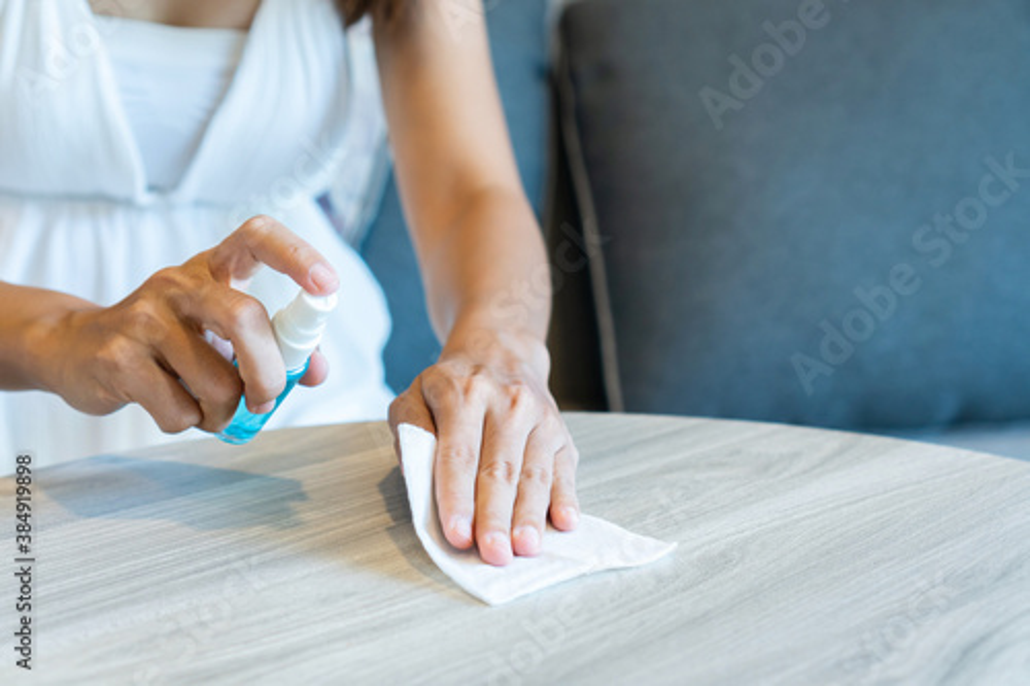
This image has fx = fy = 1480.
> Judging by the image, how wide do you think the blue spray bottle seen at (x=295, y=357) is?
Around 3cm
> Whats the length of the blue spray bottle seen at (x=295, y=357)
Around 11cm
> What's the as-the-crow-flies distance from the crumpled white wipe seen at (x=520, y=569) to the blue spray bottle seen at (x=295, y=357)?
Around 21cm
